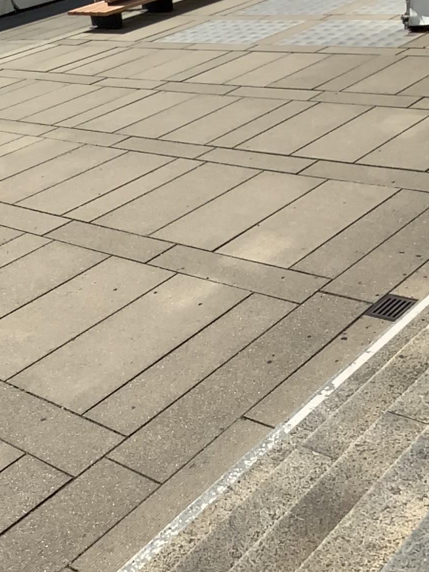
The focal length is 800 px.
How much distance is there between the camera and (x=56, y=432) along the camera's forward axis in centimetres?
452

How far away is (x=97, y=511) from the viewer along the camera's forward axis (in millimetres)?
3826

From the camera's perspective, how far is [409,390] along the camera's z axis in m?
3.76

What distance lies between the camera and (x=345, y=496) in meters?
3.09

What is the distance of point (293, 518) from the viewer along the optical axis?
312 centimetres

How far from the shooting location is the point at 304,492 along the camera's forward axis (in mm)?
3318

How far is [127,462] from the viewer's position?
4172 millimetres

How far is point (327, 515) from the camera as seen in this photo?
119 inches
